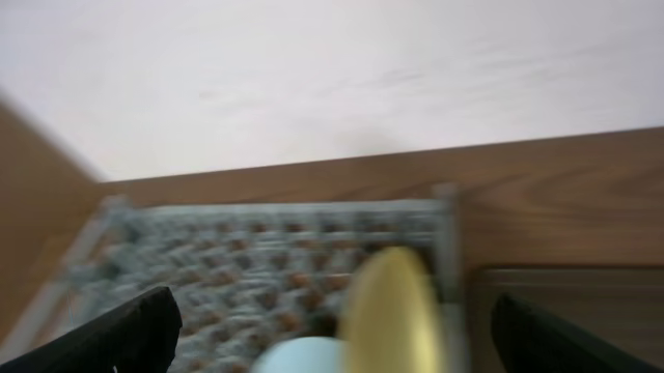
Operator: Is the blue bowl at (x=296, y=356) at less than 0.1 m from the camera?
Robot: No
Operator: At what distance from the camera does pixel (x=423, y=95) appear in m? Roughly is fine. Digits only.
Robot: 0.47
Operator: Can you tell how far pixel (x=455, y=32) is from the camera in m? Roughly is fine. Digits only.
Robot: 0.40
Operator: Find the depth of pixel (x=265, y=34). [m] Roughly is fine. Digits only.
Robot: 0.43
Operator: Find the real distance, not the image one, between the blue bowl at (x=296, y=356) and pixel (x=423, y=95). [m] Roughly is fine. Digits only.
Robot: 0.37
Operator: I'd like the distance from the camera to pixel (x=74, y=37). [m] Roughly is fine. Digits only.
Robot: 0.46
Operator: Please estimate how far pixel (x=265, y=34) lies from pixel (x=271, y=55). [m] Roughly is fine. Digits only.
Robot: 0.03
